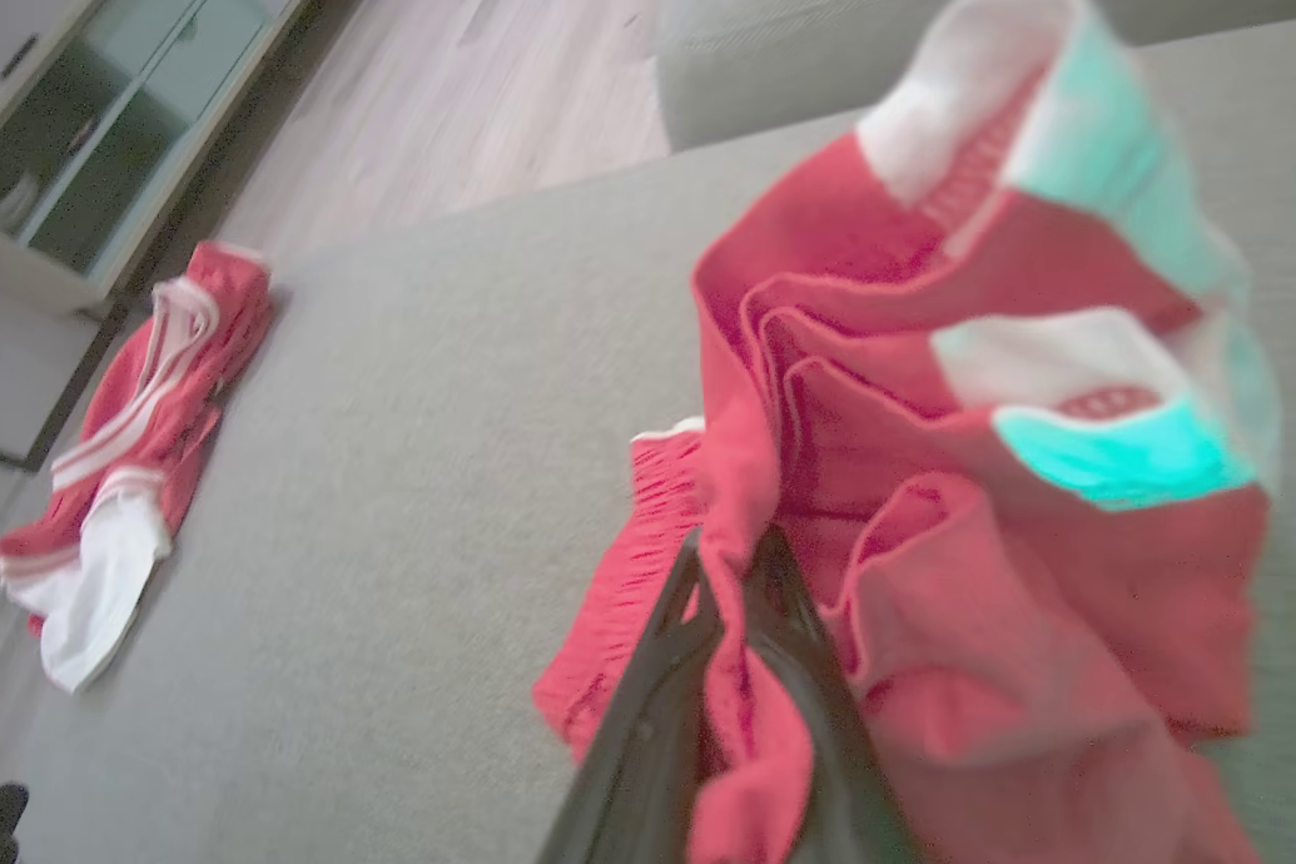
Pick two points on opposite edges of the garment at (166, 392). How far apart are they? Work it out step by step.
Actual span ≈ 28.9 cm
Opposite edges: (39, 630), (242, 252)
Span in the image = √((242 − 39)² + (630 − 252)²) = 429 px
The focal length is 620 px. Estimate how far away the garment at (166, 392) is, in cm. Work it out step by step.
Depth = focal length × actual span ÷ span in the image = 620 × 28.9 ÷ 429 = 41.8 cm
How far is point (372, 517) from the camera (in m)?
0.296
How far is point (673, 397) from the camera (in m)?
0.240
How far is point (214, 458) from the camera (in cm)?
40.6
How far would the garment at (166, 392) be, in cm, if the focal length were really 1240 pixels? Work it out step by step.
Depth = focal length × actual span ÷ span in the image = 1240 × 28.9 ÷ 429 = 83.5 cm
